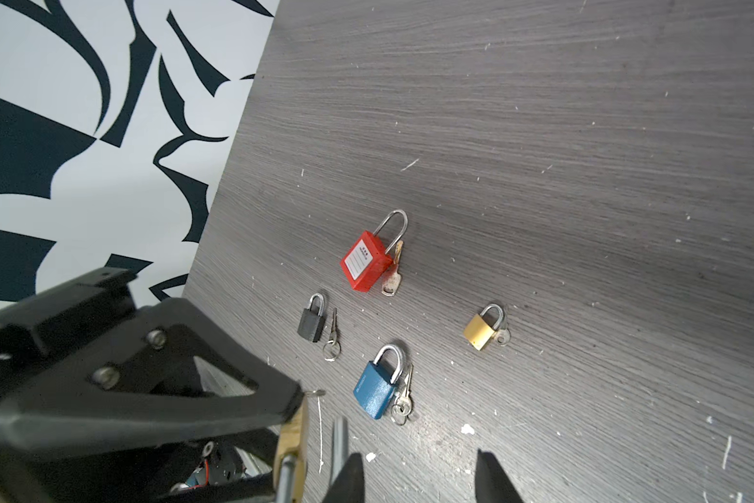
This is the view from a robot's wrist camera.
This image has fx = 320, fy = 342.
1. Compute the distance between the fingertips and the brass padlock at pixel (479, 331). Give it in cm. Format: JSON
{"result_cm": 16.8}
2. Compute the distance between the fingertips and the red padlock at pixel (366, 261). Give it in cm. Format: JSON
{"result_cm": 24.4}
3. Compute the distance between the fingertips and the key at pixel (389, 289). Give it in cm. Format: JSON
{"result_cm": 23.7}
